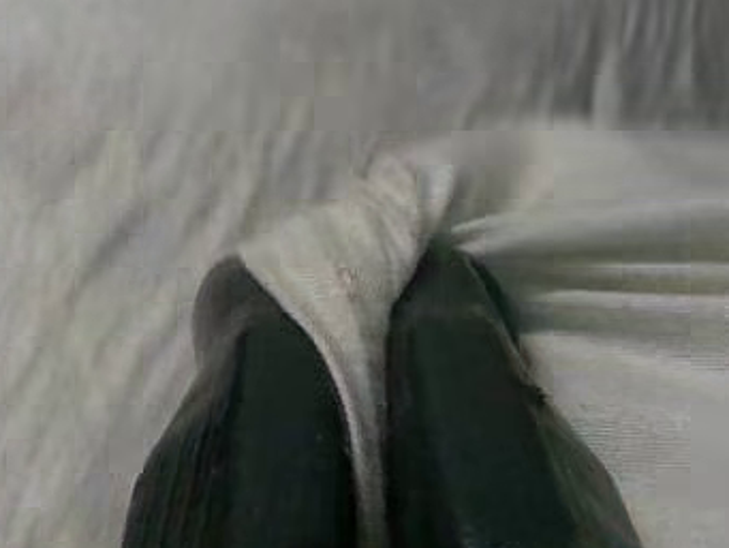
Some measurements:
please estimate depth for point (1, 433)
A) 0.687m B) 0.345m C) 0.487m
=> C)
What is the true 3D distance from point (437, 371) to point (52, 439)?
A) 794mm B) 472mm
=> B)
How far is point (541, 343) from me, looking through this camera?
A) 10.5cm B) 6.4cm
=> A)
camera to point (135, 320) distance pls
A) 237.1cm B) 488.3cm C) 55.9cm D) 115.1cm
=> C)
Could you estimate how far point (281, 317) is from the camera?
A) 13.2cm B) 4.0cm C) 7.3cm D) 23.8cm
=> C)
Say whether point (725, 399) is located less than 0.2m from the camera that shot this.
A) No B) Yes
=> B)
